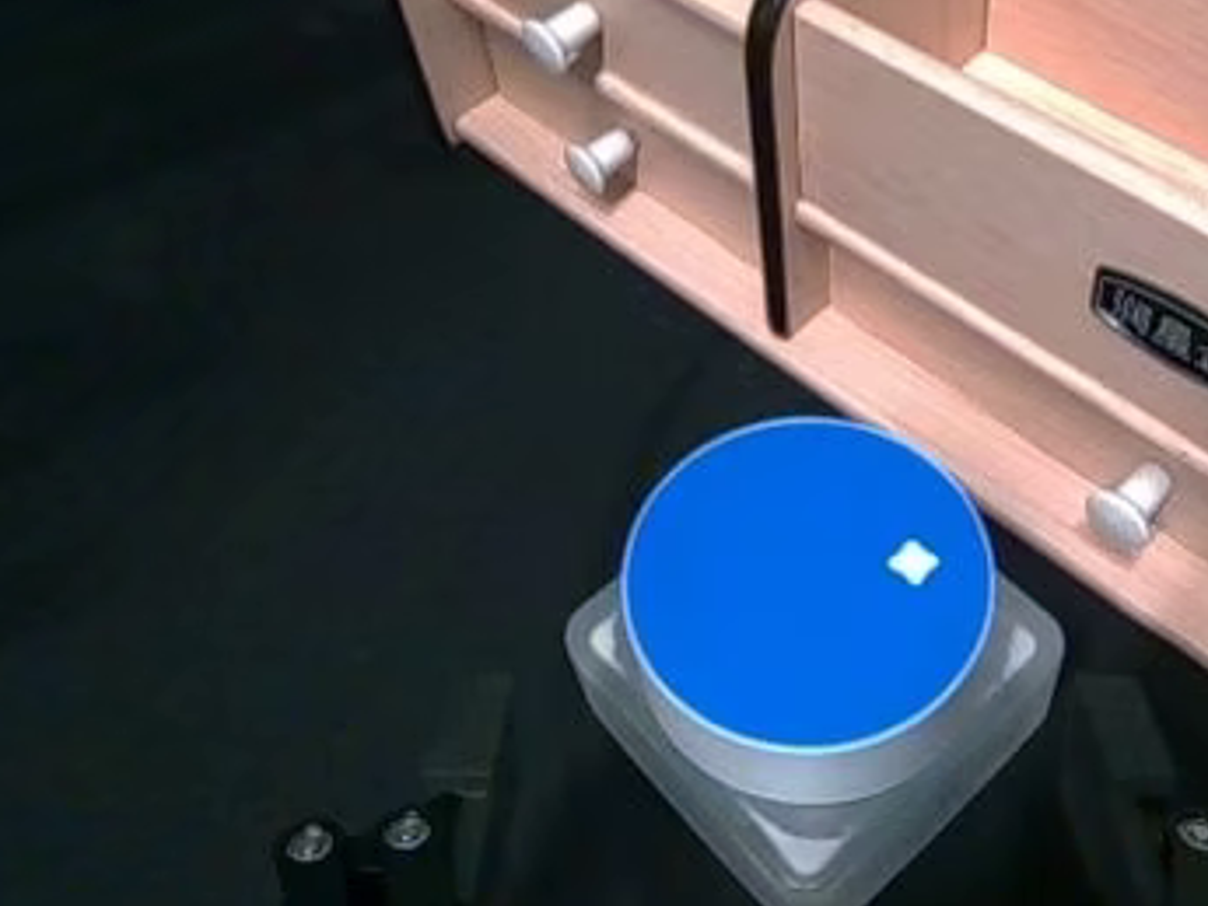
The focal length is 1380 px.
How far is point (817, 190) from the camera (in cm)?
25.4
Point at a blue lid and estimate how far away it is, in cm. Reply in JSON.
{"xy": [803, 564], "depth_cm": 19.8}
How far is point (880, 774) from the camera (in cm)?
18.7
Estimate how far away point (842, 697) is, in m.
0.184
